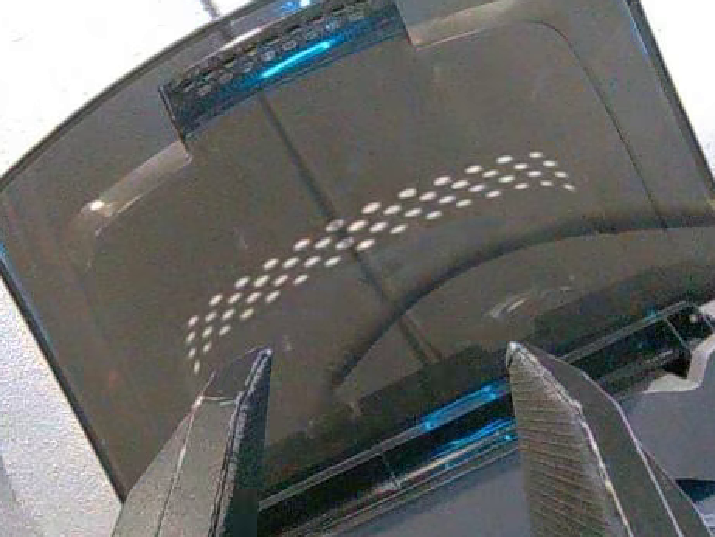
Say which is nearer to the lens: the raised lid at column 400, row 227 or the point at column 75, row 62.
In the depth comparison of the raised lid at column 400, row 227 and the point at column 75, row 62, the closer one is the raised lid at column 400, row 227.
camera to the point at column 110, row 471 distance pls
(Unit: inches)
The point at column 110, row 471 has a depth from the camera of 15.0 in.
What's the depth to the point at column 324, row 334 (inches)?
The depth of the point at column 324, row 334 is 15.3 in.
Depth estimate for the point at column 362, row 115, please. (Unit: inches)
The camera sees the point at column 362, row 115 at a depth of 14.5 in.
